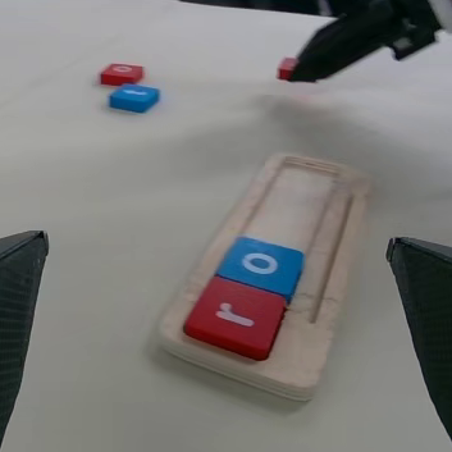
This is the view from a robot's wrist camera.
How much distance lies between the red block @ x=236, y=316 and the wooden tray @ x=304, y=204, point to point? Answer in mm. 99 millimeters
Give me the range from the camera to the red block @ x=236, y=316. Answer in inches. 7.1 inches
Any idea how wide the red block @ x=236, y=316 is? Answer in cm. 3.1 centimeters
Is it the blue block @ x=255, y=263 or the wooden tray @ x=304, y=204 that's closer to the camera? The blue block
